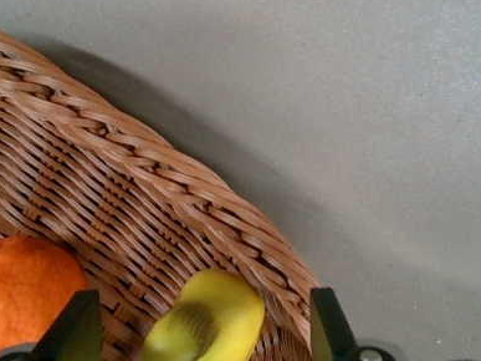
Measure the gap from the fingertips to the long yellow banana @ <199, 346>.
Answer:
1.1 inches
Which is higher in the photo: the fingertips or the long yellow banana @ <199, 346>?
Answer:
the fingertips
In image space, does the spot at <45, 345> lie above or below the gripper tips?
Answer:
below
